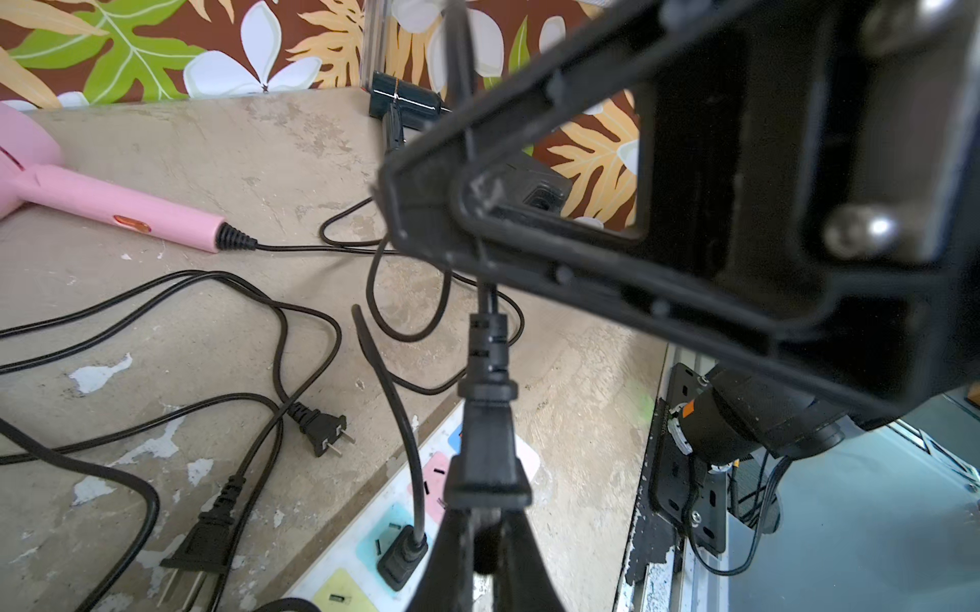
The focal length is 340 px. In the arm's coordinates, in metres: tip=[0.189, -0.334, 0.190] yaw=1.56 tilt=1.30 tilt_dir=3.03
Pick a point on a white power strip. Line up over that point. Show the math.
White power strip: at (371, 529)
Going straight down, the gripper lands at: (398, 592)
Offset right in the image: about -0.020 m
Offset up in the image: about 0.028 m
Image right, in the arm's axes = (cos(yaw), sin(yaw)) = (cos(1.56), sin(1.56)) = (0.011, 1.000)
Image up, in the arm's axes = (-sin(yaw), cos(yaw)) = (-1.000, 0.011)
Move = offset right * image right + offset up * image up = -0.020 * (0.011, 1.000) + 0.028 * (-1.000, 0.011) = (-0.028, -0.020) m
Target = tip + move = (0.189, -0.334) + (-0.028, -0.020) = (0.161, -0.354) m
Distance to move = sqrt((-0.028)^2 + (-0.020)^2) = 0.034 m
Lined up to begin with (within 0.02 m)? 0.034 >= 0.02, so no
